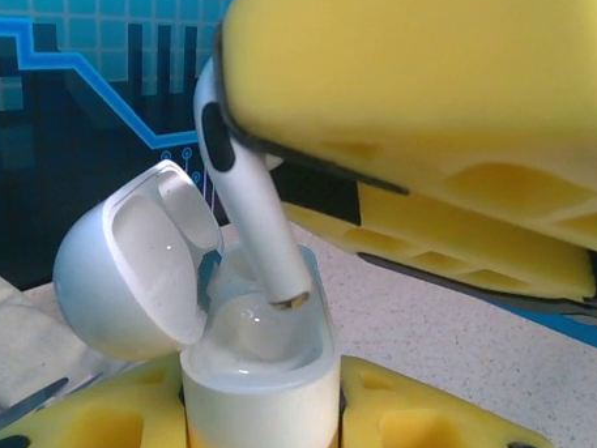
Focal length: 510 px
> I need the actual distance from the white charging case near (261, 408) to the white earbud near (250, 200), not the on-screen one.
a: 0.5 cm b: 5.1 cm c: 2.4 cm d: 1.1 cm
c
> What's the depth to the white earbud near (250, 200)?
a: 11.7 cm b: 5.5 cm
b
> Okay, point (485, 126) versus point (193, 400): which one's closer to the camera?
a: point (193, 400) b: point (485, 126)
b
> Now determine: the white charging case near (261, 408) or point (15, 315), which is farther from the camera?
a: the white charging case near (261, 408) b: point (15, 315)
b
